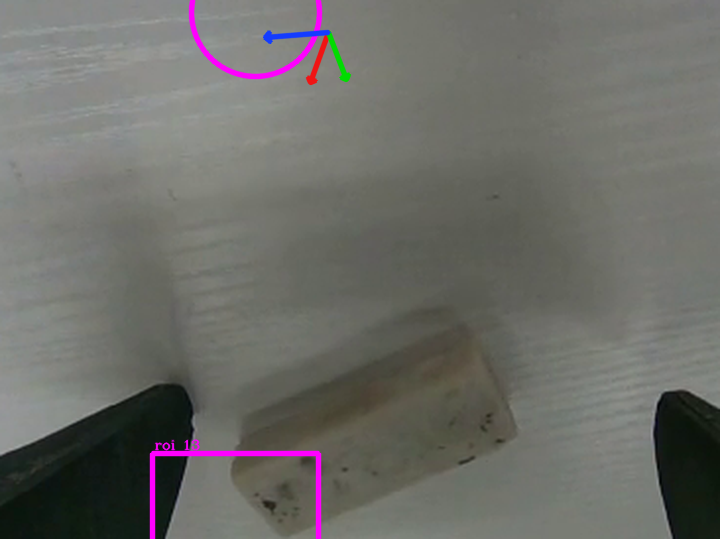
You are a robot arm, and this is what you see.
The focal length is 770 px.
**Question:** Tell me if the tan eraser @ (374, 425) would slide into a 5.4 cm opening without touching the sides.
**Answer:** yes

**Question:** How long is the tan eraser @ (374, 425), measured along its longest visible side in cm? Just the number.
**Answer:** 5.4

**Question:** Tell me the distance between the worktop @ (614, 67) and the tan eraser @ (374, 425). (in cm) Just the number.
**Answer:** 7.6

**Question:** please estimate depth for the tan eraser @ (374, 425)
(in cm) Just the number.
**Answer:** 14.5

